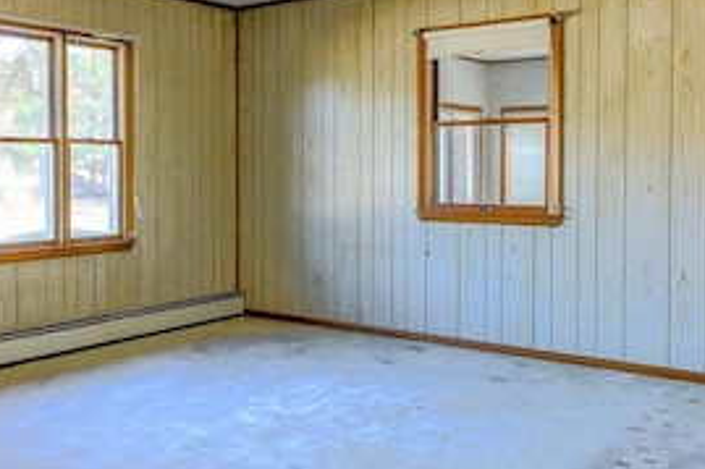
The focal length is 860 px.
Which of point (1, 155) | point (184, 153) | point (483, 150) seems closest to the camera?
point (1, 155)

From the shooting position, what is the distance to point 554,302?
5.56m

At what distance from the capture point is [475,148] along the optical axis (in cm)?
988

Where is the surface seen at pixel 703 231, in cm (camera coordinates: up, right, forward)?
(3, 185, 514)

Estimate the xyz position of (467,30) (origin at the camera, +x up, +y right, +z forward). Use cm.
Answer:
(131, 70, 566)

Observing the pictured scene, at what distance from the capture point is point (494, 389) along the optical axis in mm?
4829

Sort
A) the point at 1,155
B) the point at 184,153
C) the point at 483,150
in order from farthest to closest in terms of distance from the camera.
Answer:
the point at 483,150 → the point at 184,153 → the point at 1,155

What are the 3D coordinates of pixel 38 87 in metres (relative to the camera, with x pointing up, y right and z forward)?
(0.92, -1.96, 5.08)

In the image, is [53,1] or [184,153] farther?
[184,153]

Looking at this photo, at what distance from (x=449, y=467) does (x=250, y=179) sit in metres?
3.58

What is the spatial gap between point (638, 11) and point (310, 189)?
243 cm

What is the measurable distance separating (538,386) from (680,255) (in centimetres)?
110

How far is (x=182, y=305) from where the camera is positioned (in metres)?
6.21

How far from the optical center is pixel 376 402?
4.45m

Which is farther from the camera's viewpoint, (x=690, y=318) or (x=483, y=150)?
(x=483, y=150)

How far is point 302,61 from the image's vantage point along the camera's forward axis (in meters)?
6.34

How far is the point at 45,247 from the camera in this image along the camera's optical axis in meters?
5.14

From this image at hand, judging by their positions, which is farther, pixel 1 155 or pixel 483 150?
pixel 483 150

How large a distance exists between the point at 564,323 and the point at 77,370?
9.59 ft

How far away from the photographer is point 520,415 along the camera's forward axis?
4.36 meters

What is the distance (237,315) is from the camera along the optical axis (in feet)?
22.0

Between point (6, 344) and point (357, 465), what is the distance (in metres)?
2.46

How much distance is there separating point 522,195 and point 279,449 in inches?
288
